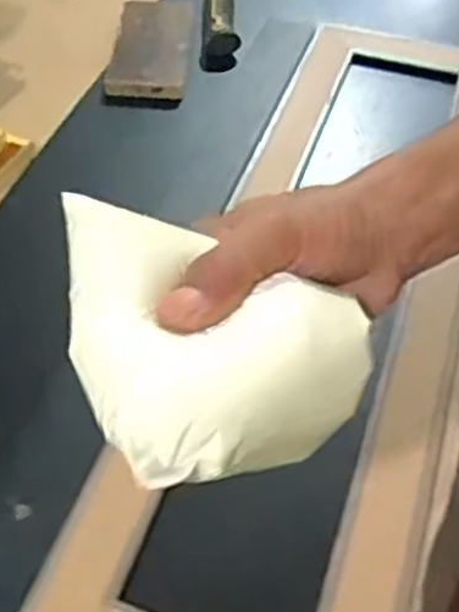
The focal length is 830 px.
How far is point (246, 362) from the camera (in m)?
0.299
